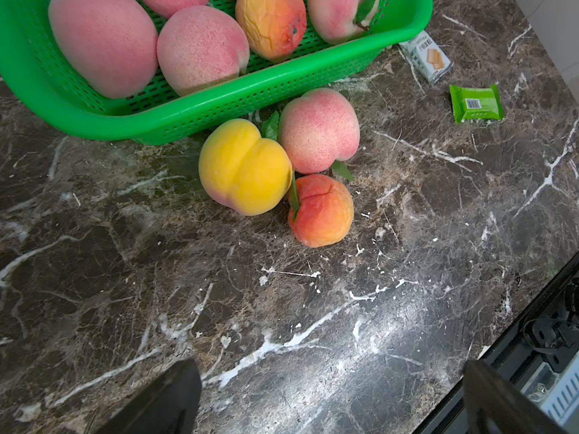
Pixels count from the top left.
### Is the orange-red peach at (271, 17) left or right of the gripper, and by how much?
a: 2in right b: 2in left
b: 2in left

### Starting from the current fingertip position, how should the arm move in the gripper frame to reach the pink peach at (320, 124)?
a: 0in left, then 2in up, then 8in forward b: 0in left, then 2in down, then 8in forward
a: 0in left, then 2in up, then 8in forward

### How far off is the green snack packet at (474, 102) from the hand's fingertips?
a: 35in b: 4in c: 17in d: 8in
c: 17in

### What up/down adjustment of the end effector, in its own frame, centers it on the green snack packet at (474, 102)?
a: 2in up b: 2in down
a: 2in up

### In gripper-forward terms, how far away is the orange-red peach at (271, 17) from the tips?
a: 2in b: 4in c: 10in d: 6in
c: 10in

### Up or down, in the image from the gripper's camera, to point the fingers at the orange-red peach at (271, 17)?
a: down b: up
b: up

